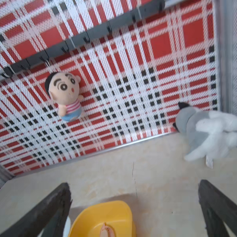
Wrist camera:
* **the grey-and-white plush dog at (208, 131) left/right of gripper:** right
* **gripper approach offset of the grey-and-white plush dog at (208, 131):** 275mm
